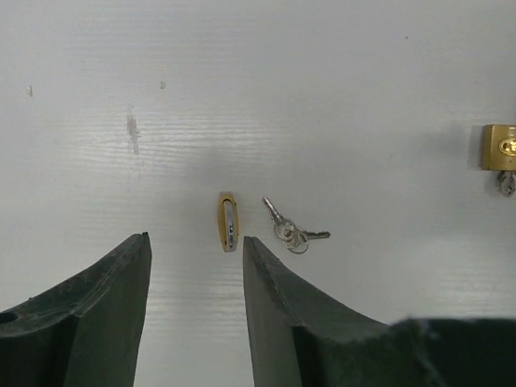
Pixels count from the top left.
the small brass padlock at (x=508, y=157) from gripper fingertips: 24.7cm.
